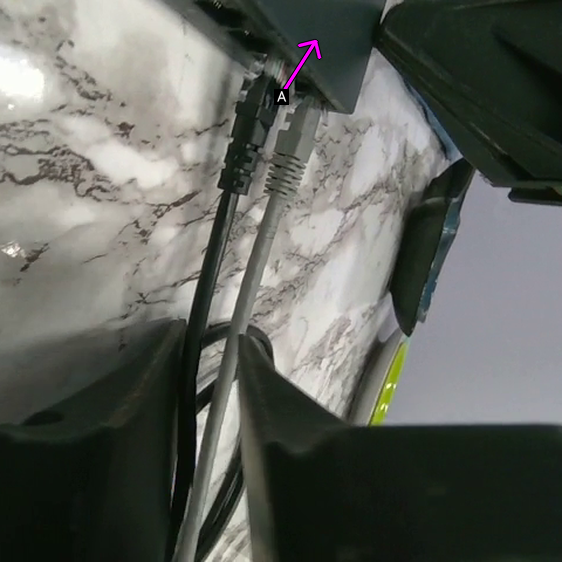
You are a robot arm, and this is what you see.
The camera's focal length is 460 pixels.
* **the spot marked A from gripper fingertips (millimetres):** 93
